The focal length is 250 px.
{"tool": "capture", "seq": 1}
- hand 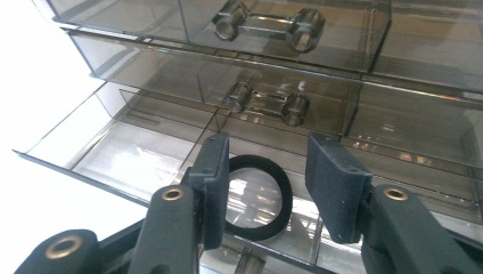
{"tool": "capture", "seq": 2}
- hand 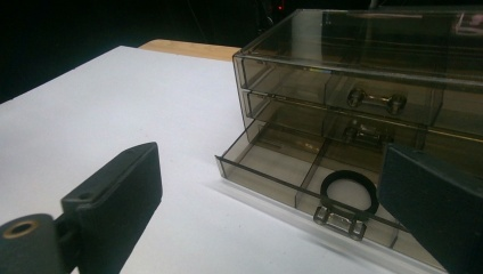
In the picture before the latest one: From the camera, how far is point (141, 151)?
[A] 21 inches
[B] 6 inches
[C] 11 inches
[B]
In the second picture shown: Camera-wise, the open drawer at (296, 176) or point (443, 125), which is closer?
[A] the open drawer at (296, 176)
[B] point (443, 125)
[B]
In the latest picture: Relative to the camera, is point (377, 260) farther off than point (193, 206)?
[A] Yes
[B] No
[B]
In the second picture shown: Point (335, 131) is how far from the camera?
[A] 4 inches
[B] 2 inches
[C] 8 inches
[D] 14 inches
[C]
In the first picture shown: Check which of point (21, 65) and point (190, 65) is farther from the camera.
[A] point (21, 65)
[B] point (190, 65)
[A]
